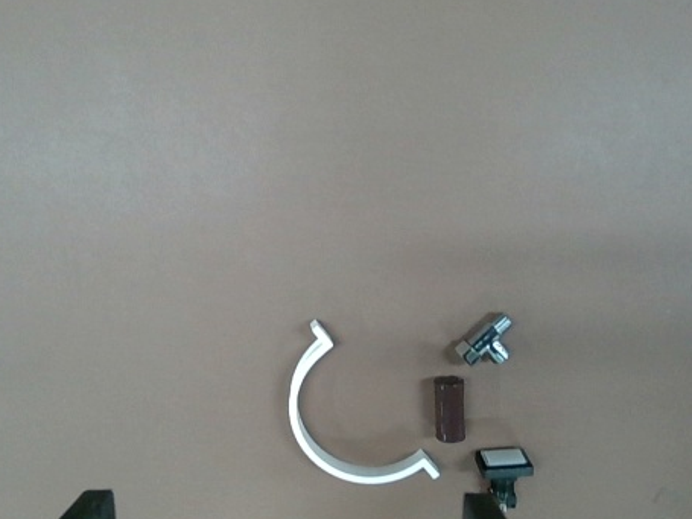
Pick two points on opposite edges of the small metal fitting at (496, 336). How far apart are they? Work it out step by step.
Actual size: about 5.7 cm
Endpoints: (469, 364), (511, 322)
Size in pixels = sqrt((511 - 469)^2 + (364 - 322)^2) = 59 px
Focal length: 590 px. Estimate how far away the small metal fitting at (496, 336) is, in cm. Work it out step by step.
Depth = focal length * actual size / size in pixels = 590 * 5.7 / 59 = 57.0 cm
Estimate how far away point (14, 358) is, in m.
0.58
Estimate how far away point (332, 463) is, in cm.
59.5
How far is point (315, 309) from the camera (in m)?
0.58
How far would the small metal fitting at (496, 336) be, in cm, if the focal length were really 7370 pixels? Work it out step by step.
Depth = focal length * actual size / size in pixels = 7370 * 5.7 / 59 = 712.0 cm
